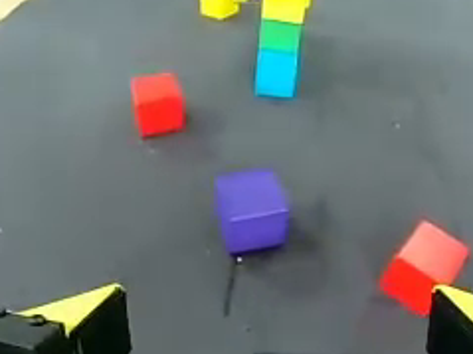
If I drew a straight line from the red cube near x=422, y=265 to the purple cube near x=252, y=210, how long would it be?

Approximately 8.3 cm.

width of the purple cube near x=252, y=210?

3.3 cm

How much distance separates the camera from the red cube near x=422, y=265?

17.9 cm.

